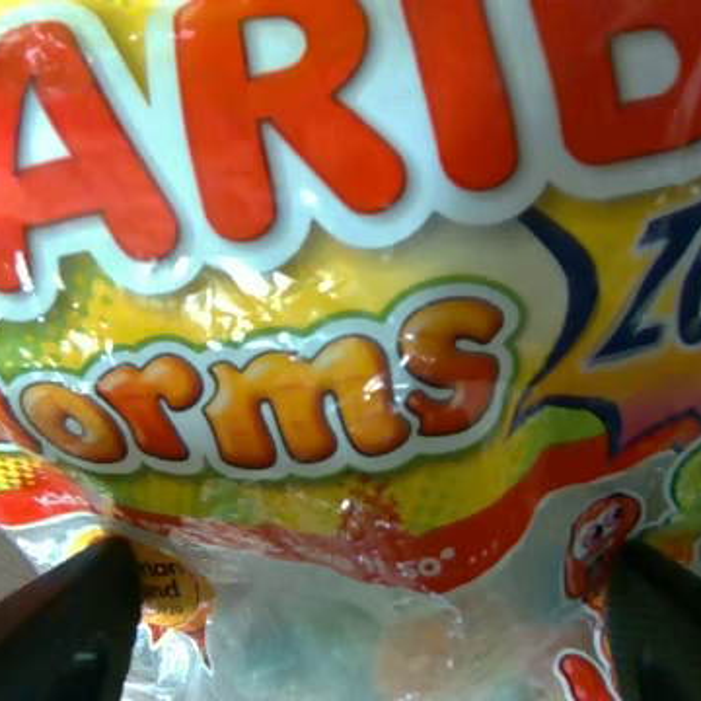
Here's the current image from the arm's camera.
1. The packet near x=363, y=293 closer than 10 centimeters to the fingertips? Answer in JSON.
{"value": true}
